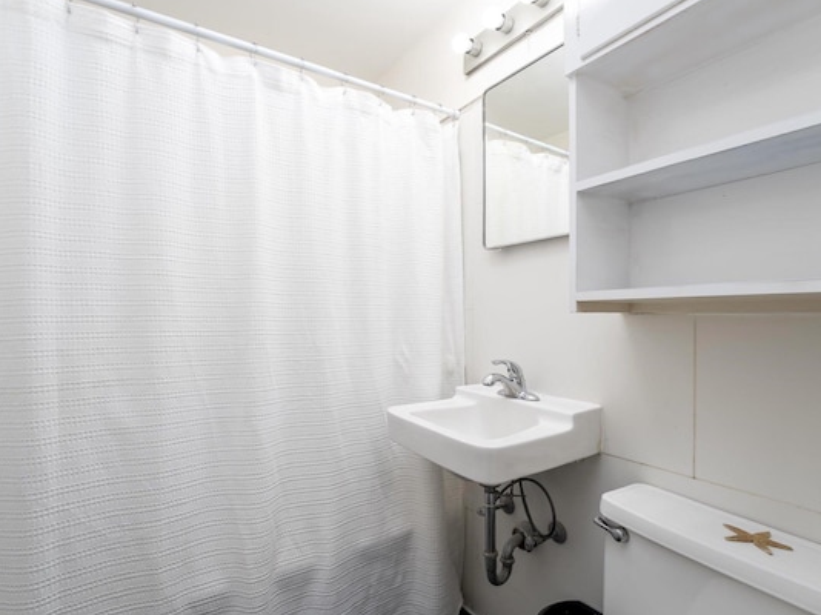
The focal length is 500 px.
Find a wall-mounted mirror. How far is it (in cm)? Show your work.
Location: (528, 156)
Edge pixels: (520, 243), (538, 59)
Apparent size = sqrt((538 - 520)^2 + (243 - 59)^2) = 185 px
Actual size ≈ 50.0 cm
Distance from the camera = focal length * actual size / apparent size = 500 * 50.0 / 185 = 135.1 cm
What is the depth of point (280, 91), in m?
1.28
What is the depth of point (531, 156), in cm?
134.0
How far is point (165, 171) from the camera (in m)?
1.13
